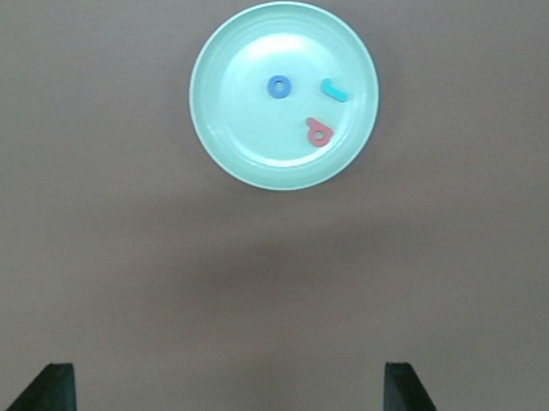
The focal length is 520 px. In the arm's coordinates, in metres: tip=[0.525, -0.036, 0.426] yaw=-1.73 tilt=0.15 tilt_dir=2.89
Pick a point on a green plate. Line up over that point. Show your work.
Green plate: at (282, 103)
Where the gripper would land: (260, 142)
Offset right in the picture ≈ 0.026 m
Offset up in the picture ≈ 0.043 m
Picture right, in the arm's axes = (cos(yaw), sin(yaw)) = (cos(-1.73), sin(-1.73)) = (-0.159, -0.987)
Picture up, in the arm's axes = (-sin(yaw), cos(yaw)) = (0.987, -0.159)
Move = offset right × picture right + offset up × picture up = 0.026 × (-0.159, -0.987) + 0.043 × (0.987, -0.159) = (0.038, -0.032) m
Target = tip + move = (0.525, -0.036) + (0.038, -0.032) = (0.563, -0.068) m
Distance to move = √(0.038² + (-0.032)²) = 0.050 m
Lined up to begin with (within 0.02 m)? 0.050 ≥ 0.02, so no
